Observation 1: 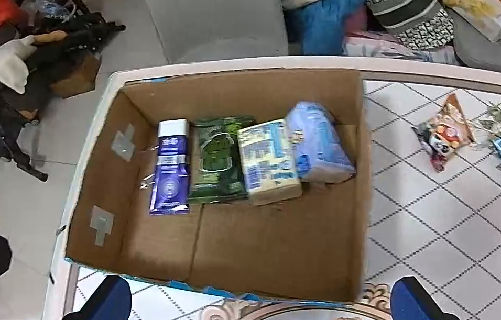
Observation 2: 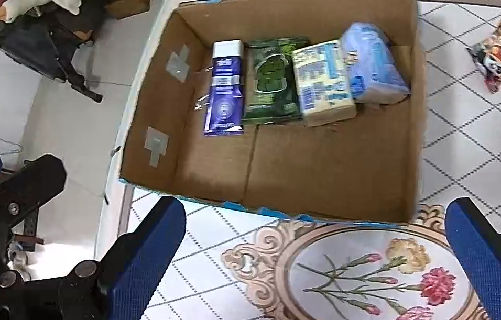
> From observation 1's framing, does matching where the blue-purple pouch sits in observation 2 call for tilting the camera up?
no
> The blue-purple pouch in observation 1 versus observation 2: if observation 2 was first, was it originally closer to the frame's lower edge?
no
